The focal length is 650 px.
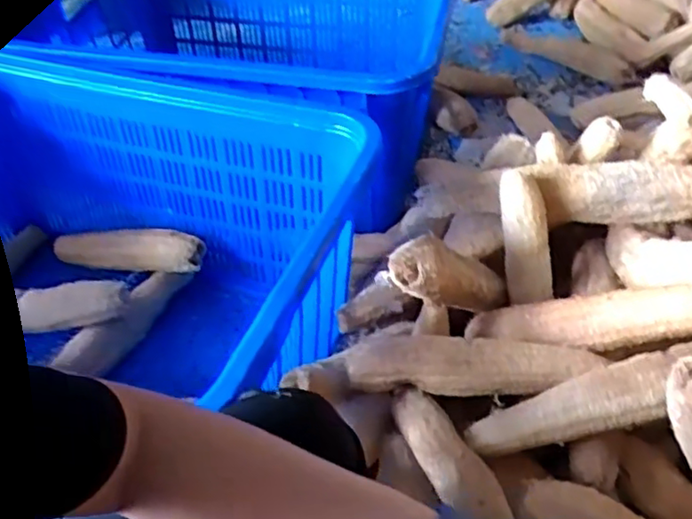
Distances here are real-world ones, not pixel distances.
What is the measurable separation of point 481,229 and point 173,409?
2.275 feet

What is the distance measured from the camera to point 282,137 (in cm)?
100.8

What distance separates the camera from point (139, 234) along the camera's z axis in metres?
1.156

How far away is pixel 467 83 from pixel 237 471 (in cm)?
146.2

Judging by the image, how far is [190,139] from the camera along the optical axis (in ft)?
3.464

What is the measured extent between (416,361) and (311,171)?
0.358 m

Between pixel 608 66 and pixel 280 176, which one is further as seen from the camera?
pixel 608 66

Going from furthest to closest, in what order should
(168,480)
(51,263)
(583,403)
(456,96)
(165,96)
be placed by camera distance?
(456,96)
(51,263)
(165,96)
(583,403)
(168,480)

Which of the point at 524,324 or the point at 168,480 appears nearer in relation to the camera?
the point at 168,480

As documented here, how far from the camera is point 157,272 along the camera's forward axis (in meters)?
1.196

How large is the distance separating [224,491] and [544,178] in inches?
26.99

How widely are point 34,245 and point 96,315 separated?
1.234 feet

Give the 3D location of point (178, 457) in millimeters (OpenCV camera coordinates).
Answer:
(-107, 126, 415)

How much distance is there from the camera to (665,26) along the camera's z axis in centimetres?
169.9

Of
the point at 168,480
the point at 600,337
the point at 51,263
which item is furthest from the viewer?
the point at 51,263

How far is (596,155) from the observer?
100.8 cm

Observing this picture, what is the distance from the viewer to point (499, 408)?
2.648ft

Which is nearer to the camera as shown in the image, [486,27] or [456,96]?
[456,96]

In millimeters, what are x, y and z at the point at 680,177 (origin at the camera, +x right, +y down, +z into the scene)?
(475, -117, 921)

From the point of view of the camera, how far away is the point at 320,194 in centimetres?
103.8

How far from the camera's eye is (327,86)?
3.367ft

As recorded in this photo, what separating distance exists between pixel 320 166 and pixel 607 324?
1.546 ft

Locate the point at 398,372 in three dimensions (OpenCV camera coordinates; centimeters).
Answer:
(6.6, 14.3, 81.8)
